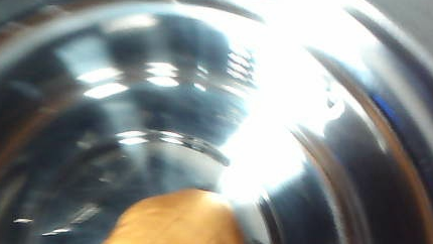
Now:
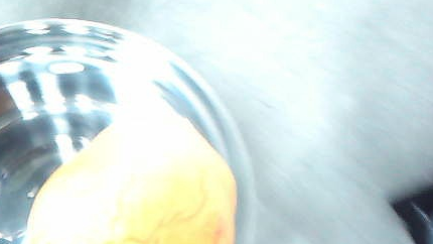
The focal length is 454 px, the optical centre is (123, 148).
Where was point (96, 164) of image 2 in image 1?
moved
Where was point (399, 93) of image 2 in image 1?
out of view
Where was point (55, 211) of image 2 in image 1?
moved
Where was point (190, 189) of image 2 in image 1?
moved
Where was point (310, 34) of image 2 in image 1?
out of view
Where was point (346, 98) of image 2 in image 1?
out of view
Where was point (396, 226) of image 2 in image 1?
out of view
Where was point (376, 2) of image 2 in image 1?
out of view
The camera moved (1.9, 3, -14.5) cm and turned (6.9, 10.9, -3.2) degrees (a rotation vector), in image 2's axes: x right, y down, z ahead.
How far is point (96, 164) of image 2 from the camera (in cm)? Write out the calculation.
In image 1: it moved, so can't triangulate
Estimated depth: about 10.2 cm
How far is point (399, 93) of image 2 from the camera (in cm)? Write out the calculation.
In image 1: out of view, so can't triangulate
Estimated depth: about 44.7 cm
